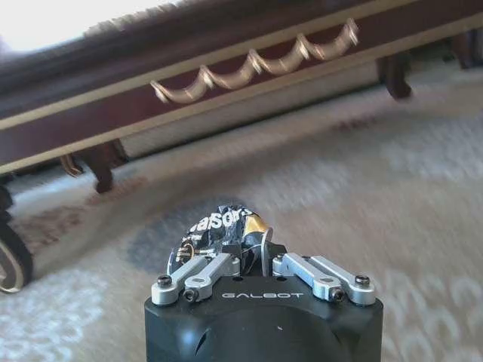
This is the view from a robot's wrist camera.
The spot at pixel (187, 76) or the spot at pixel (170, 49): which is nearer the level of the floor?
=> the spot at pixel (187, 76)
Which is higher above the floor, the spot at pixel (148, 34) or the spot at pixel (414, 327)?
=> the spot at pixel (148, 34)
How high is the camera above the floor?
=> approx. 376 millimetres
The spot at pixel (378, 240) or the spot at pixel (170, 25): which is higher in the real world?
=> the spot at pixel (170, 25)
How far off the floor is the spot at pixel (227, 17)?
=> approx. 465 millimetres
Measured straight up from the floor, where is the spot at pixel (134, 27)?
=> approx. 494 millimetres
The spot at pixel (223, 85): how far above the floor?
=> approx. 340 millimetres
